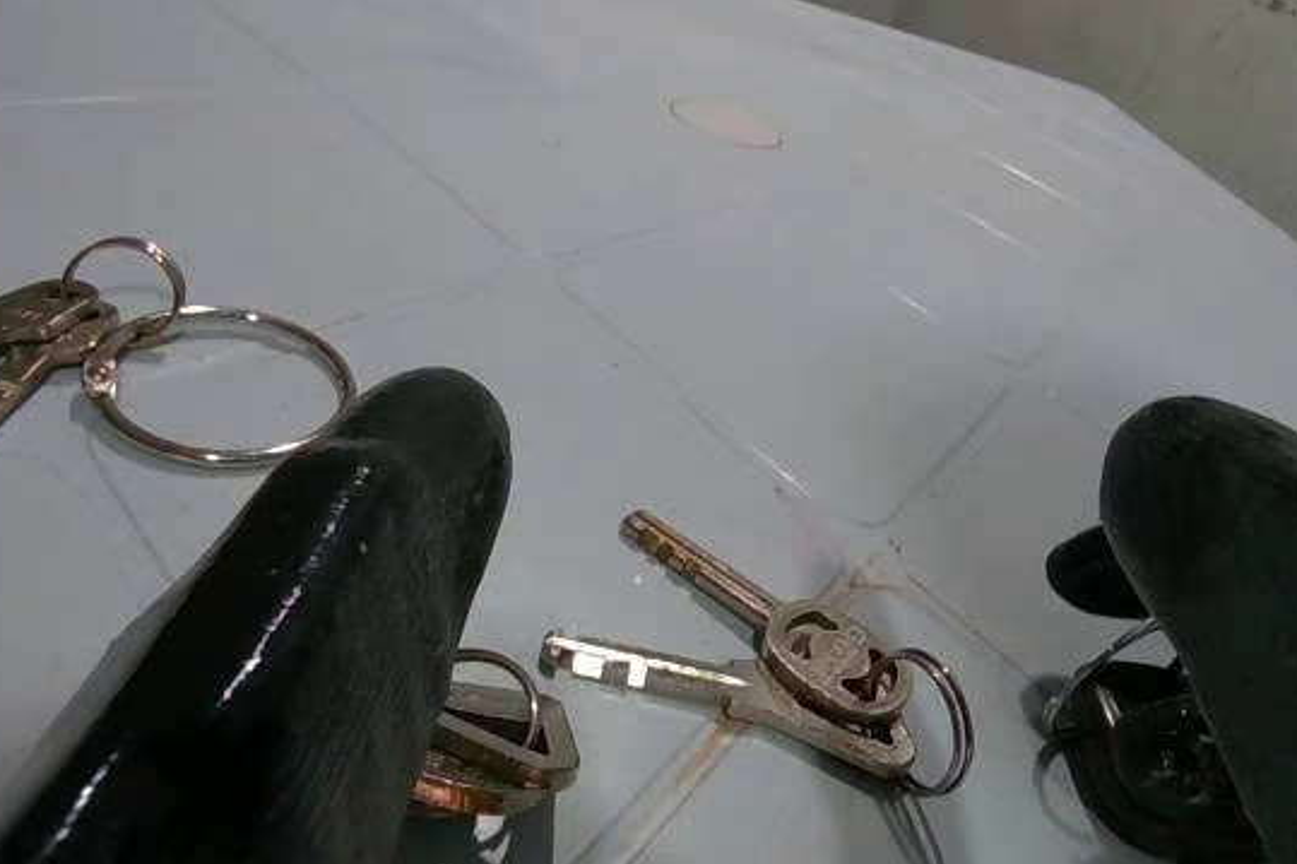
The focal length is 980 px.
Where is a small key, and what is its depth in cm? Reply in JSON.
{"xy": [737, 687], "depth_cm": 15.2}
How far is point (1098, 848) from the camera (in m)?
0.154
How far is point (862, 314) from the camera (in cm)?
28.6
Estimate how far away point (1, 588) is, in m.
0.126
